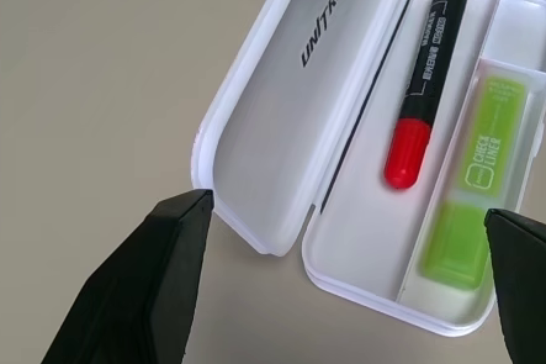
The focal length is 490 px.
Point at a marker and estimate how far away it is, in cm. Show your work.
Position in the image: (446, 11)
Endpoints: (411, 79), (441, 88)
Span in the image = sqrt((441 - 411)**2 + (88 - 79)**2) = 31 px
Real span ~ 1.6 cm
Depth = focal length * real span / span in the image = 490 * 1.6 / 31 = 25.3 cm
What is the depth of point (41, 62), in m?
0.291
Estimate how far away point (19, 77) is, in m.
0.288
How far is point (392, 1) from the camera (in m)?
0.266
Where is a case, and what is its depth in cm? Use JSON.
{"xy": [293, 138], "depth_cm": 20.8}
